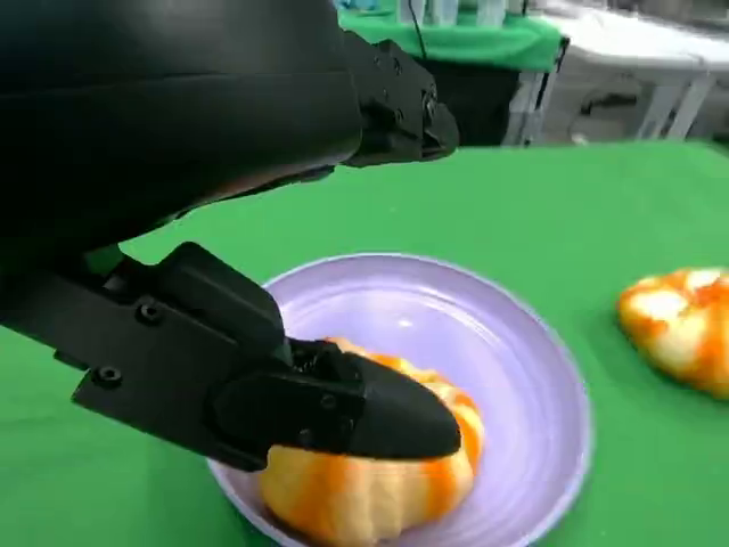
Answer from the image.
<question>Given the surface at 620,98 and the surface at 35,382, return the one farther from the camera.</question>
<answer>the surface at 620,98</answer>
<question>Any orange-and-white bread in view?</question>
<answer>yes</answer>
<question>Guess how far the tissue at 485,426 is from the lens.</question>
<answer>No tissue in view, so I can't say.</answer>
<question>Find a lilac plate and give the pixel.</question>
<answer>455,309</answer>
